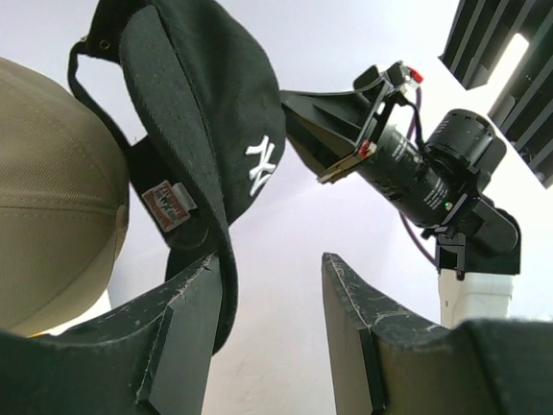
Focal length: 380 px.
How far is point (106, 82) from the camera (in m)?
0.730
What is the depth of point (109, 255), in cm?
24.9
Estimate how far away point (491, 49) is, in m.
2.388
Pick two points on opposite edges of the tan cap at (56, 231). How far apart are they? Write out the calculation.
Real span ≈ 15.7 cm
Endpoints: (56, 84), (56, 325)
Span in the image = 325 - 84 = 241 px
